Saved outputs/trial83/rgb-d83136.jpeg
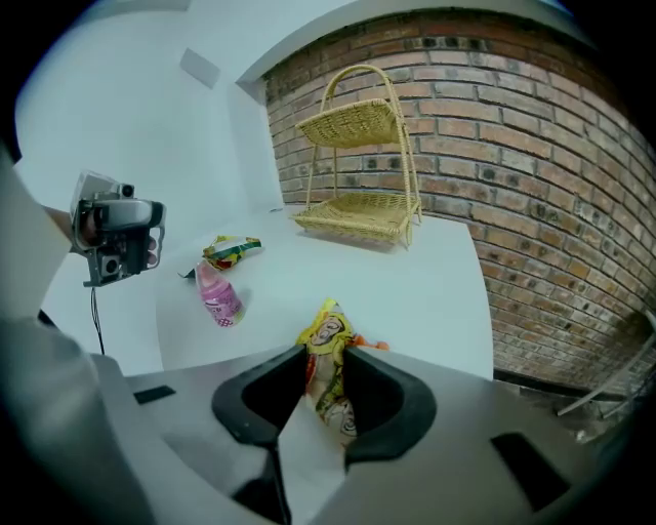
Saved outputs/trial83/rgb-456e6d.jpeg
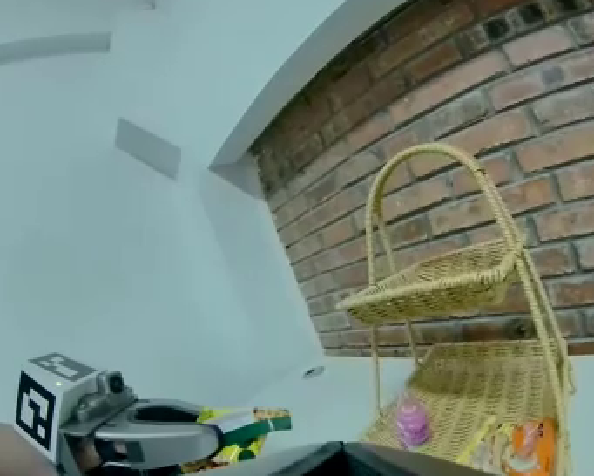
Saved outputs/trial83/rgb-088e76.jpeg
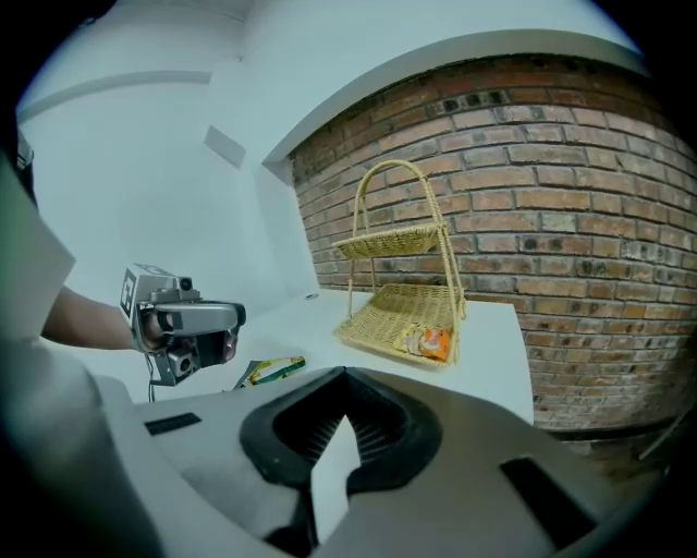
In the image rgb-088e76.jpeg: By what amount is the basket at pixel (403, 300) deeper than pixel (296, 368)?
15.6 cm
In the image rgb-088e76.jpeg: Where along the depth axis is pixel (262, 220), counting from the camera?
65.6 cm
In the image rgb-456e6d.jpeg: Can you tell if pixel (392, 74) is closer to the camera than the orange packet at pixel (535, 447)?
nope
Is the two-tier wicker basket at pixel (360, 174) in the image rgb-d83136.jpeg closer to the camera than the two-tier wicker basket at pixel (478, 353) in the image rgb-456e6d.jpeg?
nope
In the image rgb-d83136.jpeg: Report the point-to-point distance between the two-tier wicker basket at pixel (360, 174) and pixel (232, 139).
58.2 cm
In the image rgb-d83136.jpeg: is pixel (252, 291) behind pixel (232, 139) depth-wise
nope
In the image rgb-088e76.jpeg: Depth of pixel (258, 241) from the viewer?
65.3 cm
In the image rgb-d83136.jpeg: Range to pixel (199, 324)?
16.1 cm
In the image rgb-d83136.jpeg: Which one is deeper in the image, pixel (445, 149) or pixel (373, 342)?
pixel (445, 149)
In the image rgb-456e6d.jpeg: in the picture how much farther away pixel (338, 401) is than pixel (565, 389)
28.8 cm
